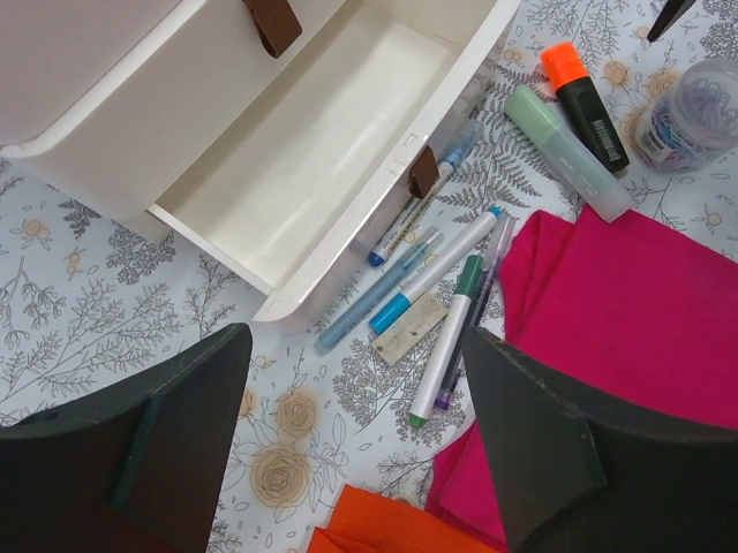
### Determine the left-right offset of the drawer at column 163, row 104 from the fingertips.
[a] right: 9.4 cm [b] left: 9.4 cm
[b] left: 9.4 cm

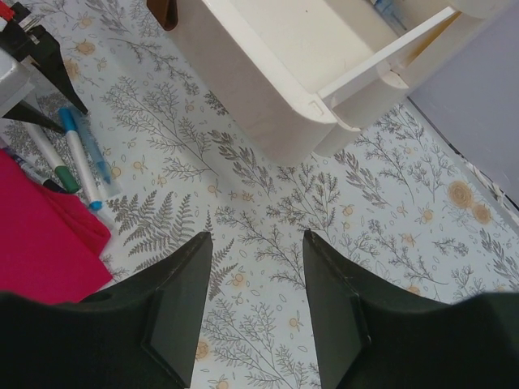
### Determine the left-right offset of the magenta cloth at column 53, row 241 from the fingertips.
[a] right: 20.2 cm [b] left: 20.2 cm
[b] left: 20.2 cm

